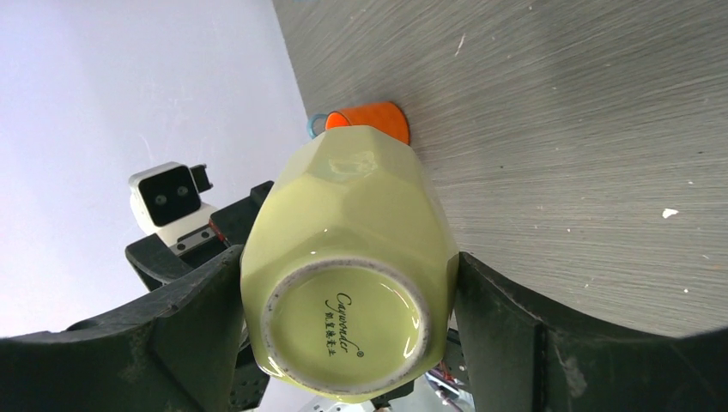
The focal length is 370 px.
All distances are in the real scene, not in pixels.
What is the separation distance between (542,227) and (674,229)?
0.361 ft

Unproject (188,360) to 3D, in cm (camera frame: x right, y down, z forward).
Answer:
(-3.9, 3.4, 8.4)

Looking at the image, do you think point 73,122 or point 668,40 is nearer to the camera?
point 668,40

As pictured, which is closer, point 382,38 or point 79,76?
point 382,38

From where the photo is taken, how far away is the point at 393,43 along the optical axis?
46.8cm

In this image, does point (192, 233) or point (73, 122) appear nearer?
point (192, 233)

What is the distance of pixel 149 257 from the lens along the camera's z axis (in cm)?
24.2

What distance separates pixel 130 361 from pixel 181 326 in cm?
1.9

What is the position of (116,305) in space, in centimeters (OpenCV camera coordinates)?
(-44.5, 17.3, 67.2)

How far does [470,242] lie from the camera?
0.470m

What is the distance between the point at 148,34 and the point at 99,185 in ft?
0.959

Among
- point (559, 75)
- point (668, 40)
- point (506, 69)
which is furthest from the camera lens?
point (506, 69)

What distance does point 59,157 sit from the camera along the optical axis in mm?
625

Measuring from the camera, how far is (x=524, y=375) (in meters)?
0.076

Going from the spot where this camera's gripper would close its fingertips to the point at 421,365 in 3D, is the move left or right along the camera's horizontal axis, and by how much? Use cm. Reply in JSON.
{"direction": "right", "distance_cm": 2.1}

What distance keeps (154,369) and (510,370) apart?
0.245ft

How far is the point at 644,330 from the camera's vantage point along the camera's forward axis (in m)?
0.318

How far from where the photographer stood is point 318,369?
10.6cm

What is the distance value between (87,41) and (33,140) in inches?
7.57

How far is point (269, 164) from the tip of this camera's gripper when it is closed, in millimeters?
688

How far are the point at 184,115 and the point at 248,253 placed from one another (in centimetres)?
71.0

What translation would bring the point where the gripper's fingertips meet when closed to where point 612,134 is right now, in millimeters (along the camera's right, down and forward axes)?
(202, -78, 140)

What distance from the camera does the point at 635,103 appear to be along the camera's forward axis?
0.884 ft

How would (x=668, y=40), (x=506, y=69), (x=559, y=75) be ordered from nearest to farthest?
(x=668, y=40) → (x=559, y=75) → (x=506, y=69)

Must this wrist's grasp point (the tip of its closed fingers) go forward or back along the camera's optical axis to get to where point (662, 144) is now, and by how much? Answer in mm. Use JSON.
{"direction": "forward", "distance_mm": 115}

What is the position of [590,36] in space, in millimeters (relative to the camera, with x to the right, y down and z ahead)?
(176, -133, 280)

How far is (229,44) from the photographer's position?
2.468ft
